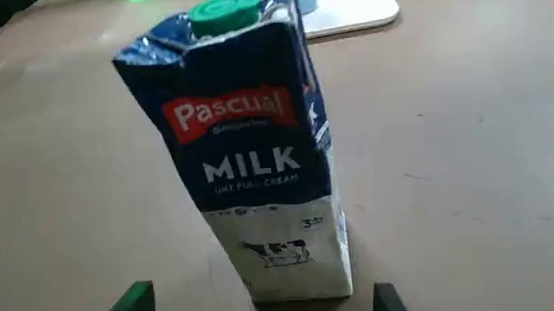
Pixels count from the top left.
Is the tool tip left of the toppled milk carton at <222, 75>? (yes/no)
no
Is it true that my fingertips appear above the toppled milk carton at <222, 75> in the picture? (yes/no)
no
